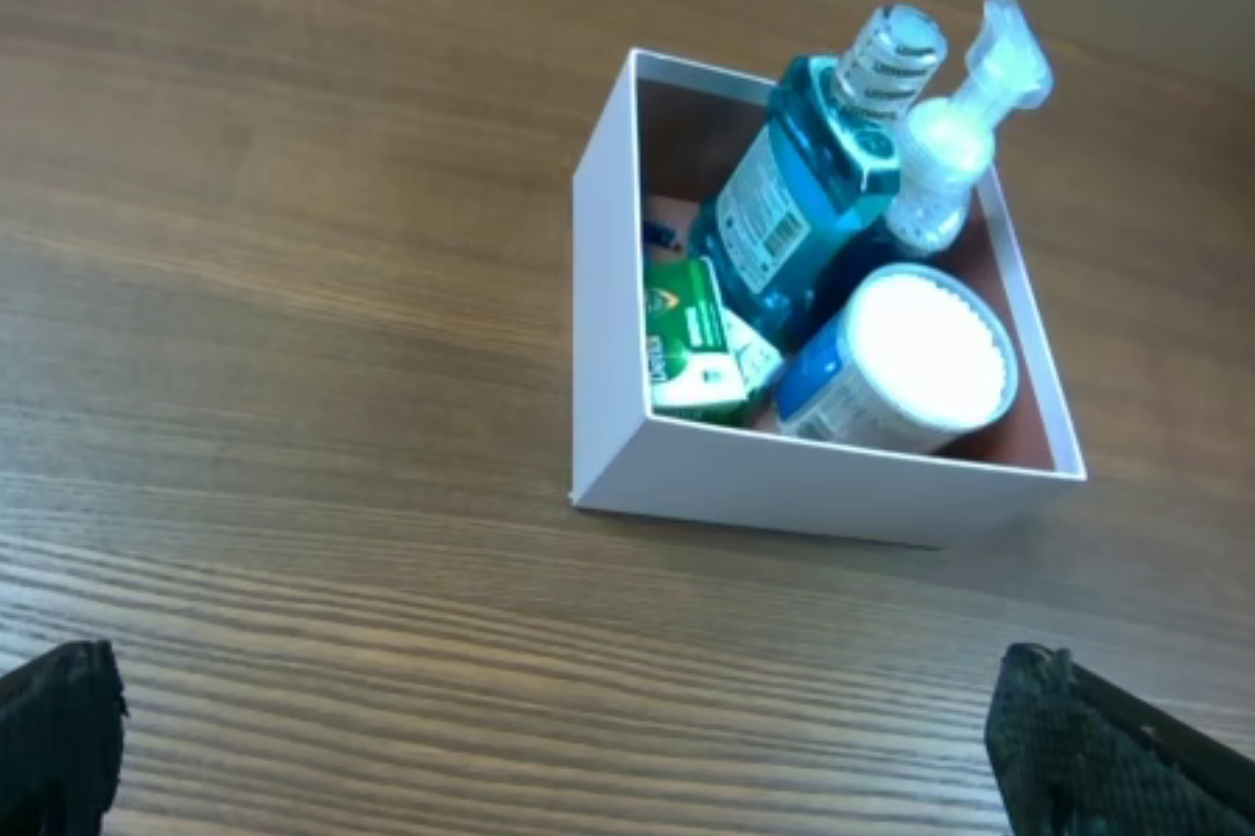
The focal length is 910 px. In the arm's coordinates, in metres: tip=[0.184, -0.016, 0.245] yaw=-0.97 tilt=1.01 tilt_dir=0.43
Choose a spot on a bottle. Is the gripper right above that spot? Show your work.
Bottle: at (811, 188)
Going straight down, the gripper lands at: (356, 829)
Error right in the picture ≈ 0.150 m
Error up in the picture ≈ 0.234 m
Picture right, in the arm's axes = (cos(yaw), sin(yaw)) = (cos(-0.97), sin(-0.97)) = (0.565, -0.825)
Picture up, in the arm's axes = (-sin(yaw), cos(yaw)) = (0.825, 0.565)
Move = error right × picture right + error up × picture up = 0.150 × (0.565, -0.825) + 0.234 × (0.825, 0.565) = (0.278, 0.008) m
Target = tip + move = (0.184, -0.016) + (0.278, 0.008) = (0.462, -0.008) m
Distance to move = √(0.278² + 0.008²) = 0.278 m
Lined up (within 0.02 m)? 0.278 ≥ 0.02, so no
